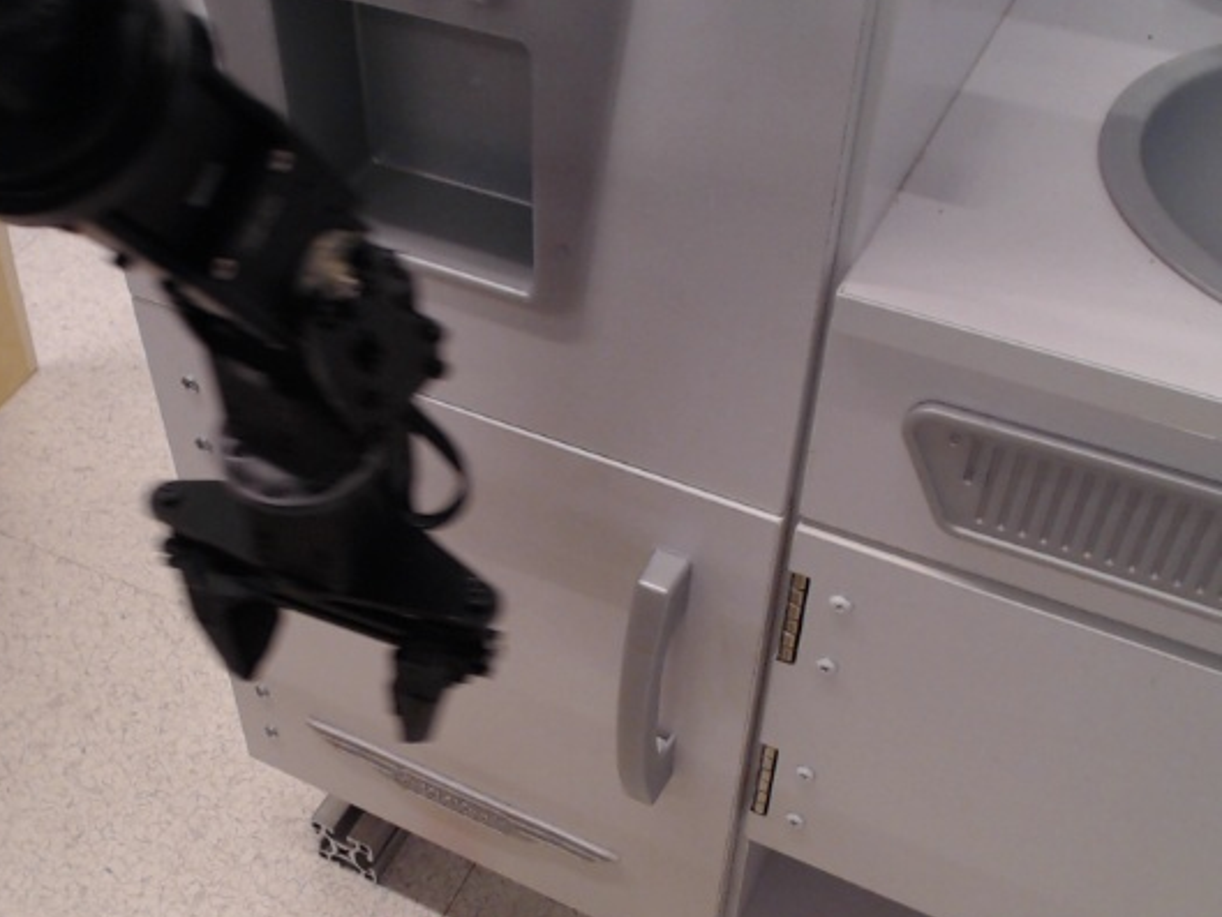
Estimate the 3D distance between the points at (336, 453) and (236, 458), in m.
0.03
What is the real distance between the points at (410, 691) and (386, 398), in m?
0.10
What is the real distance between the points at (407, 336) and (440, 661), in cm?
10.0
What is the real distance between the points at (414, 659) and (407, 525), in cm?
3.7
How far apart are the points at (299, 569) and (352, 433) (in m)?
0.06
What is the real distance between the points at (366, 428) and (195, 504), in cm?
8.6
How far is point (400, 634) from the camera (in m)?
0.39
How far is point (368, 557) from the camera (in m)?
0.38
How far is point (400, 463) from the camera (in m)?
0.38
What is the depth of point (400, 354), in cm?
31.9
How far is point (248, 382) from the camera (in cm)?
31.5
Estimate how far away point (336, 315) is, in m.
0.29
